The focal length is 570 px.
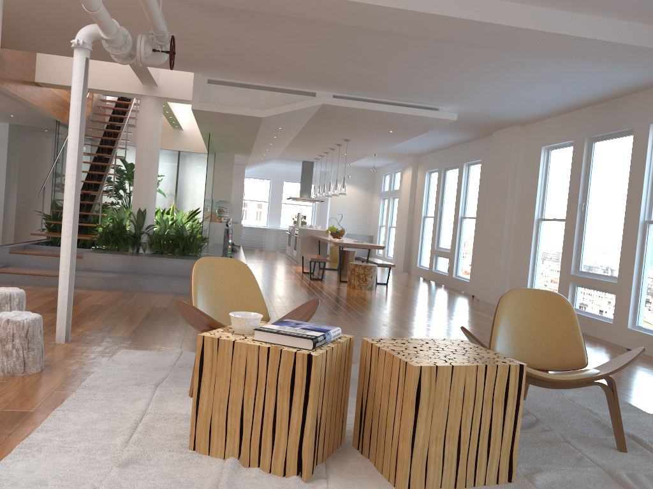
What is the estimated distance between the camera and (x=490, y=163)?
9123 mm

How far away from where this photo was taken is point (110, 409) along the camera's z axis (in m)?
2.86

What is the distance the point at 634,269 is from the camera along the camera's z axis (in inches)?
232

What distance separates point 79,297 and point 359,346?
10.4 feet

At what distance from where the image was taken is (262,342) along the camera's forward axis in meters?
2.38

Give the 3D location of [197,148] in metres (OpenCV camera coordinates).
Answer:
(-2.78, -2.08, 12.19)

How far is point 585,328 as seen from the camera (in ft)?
21.7

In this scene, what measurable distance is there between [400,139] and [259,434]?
25.5 feet

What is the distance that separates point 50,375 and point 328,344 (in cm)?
188

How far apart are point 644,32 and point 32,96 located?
7166 millimetres

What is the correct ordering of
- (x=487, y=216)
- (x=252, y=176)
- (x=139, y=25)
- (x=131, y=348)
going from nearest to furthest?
(x=131, y=348)
(x=139, y=25)
(x=487, y=216)
(x=252, y=176)

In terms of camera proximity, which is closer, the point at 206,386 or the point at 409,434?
the point at 409,434

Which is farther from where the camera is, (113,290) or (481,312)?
(481,312)

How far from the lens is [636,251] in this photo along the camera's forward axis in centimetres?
588

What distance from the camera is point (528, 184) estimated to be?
8.12 metres

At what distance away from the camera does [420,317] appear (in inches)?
265

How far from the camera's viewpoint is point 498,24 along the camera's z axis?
423cm

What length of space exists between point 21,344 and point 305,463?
6.57ft

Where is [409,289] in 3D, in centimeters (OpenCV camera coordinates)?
(142, 77, 969)

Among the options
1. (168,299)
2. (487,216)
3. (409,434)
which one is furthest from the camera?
(487,216)

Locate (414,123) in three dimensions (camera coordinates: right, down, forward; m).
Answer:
(1.24, -1.71, 7.95)

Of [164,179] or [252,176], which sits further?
[252,176]

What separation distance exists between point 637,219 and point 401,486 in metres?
4.87
